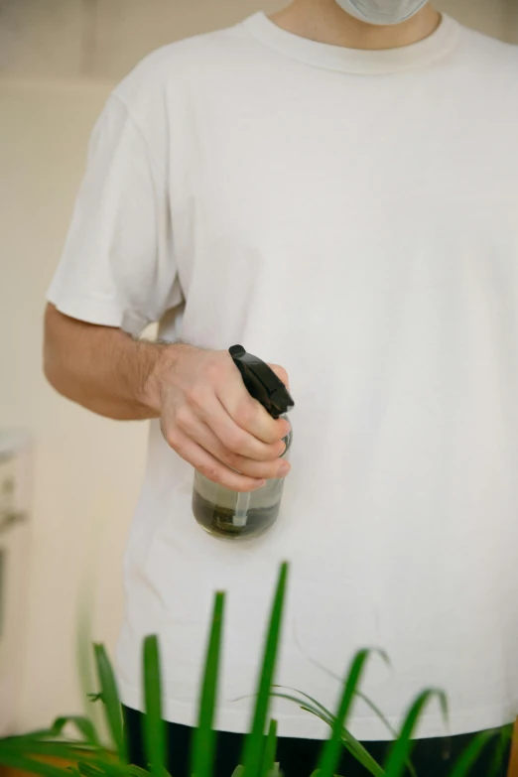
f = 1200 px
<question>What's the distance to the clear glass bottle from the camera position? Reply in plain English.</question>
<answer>Around 3.9 ft.</answer>
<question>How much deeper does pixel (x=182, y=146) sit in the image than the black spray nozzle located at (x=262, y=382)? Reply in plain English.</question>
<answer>1.0 ft.</answer>
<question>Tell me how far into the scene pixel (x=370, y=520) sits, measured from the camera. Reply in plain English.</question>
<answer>Looks like 4.0 ft.</answer>
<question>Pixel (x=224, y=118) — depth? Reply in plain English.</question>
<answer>Maybe 4.2 ft.</answer>
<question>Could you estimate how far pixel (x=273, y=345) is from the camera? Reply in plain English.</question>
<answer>4.1 ft, roughly.</answer>
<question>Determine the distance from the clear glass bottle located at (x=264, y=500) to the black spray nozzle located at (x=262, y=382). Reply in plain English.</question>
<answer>Around 0.8 ft, point to point.</answer>
